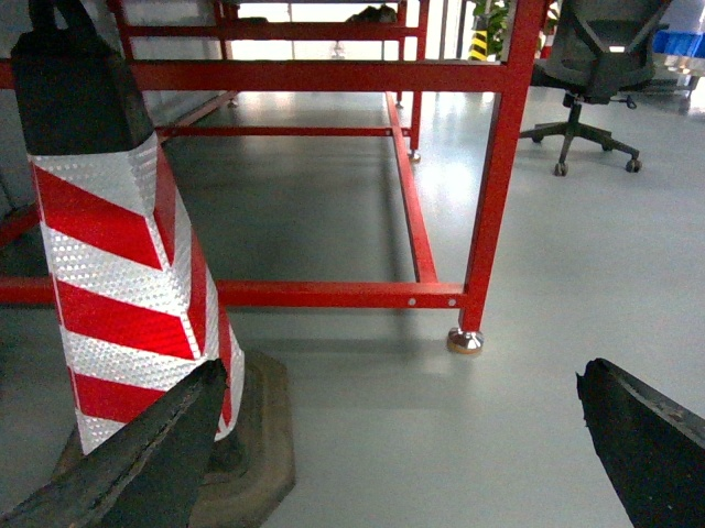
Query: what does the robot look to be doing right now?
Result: maybe approaching the striped post; not clear
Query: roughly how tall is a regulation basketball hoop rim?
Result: about 3.05 m (10 ft)
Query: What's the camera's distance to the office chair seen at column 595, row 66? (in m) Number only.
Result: 1.72
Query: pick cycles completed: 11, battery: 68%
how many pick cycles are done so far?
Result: 11 pick cycles are done so far.
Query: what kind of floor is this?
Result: smooth, shiny grey floor
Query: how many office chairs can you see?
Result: one
